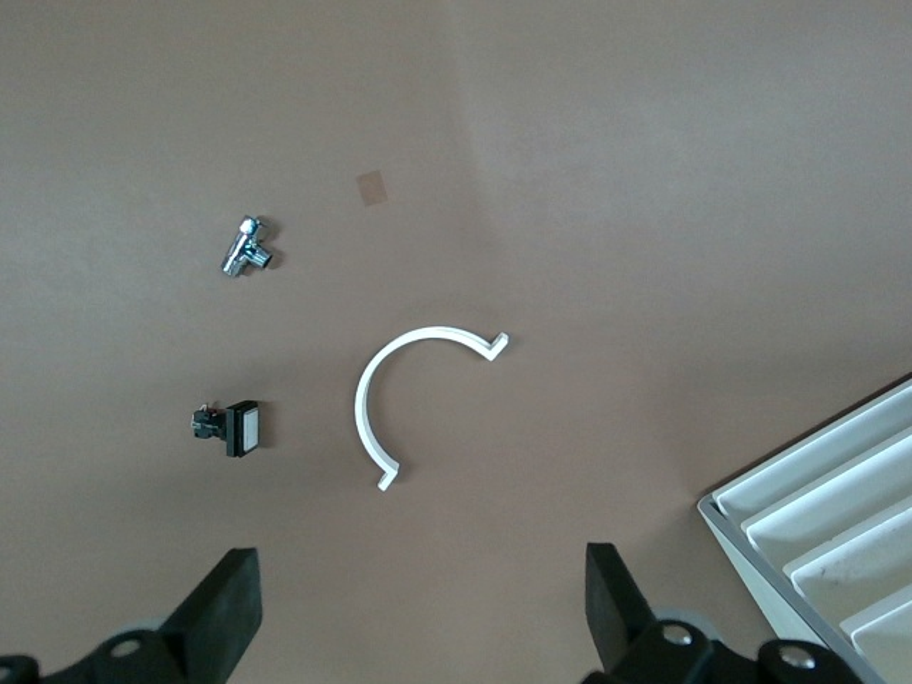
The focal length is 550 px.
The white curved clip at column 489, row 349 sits 14.8 in from the gripper's fingertips.
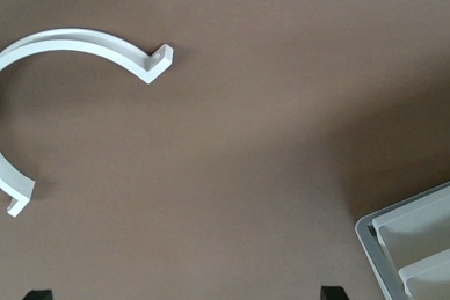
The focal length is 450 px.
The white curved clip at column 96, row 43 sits 8.2 in from the gripper's fingertips.
